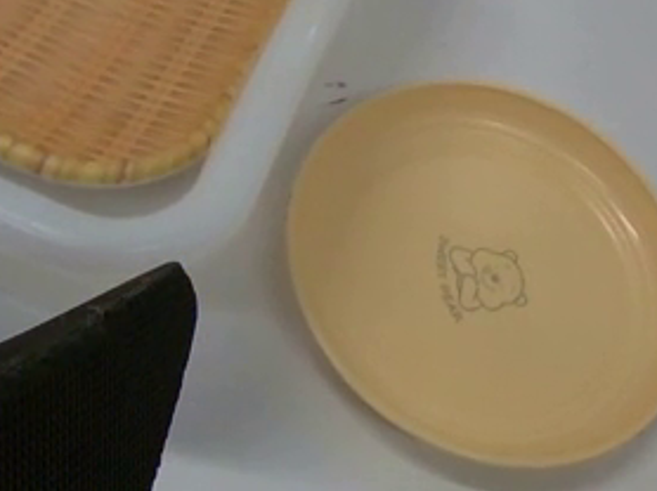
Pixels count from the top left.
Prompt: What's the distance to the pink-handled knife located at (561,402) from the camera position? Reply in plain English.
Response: I can't tell, because I don't see any pink-handled knife.

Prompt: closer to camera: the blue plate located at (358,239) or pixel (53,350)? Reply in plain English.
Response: No blue plate in view, so I can't say.

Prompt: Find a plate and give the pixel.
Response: (488,270)

